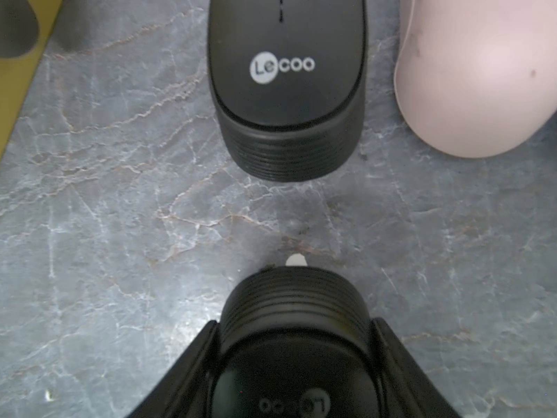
The spot at pixel (x=337, y=252) appears at a camera distance of 0.098 meters.
The distance of the spot at pixel (x=185, y=116) from the spot at pixel (x=184, y=137) is about 0.009 meters.
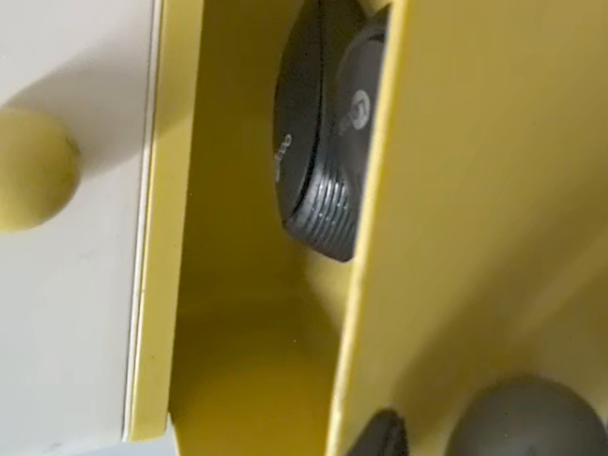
The spot at pixel (x=402, y=48) appears at a camera distance of 0.077 meters.
The distance of the spot at pixel (x=535, y=156) from the spot at pixel (x=574, y=266) is about 0.023 meters.
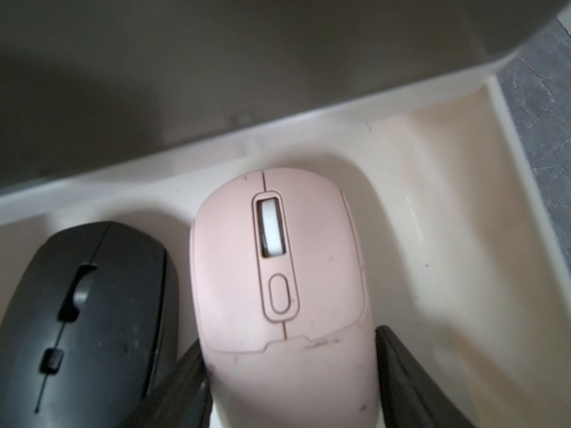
The spot at pixel (x=17, y=292) appears at a camera distance of 0.085 meters.
The distance of the spot at pixel (x=17, y=292) from the spot at pixel (x=174, y=400) is about 0.066 meters.
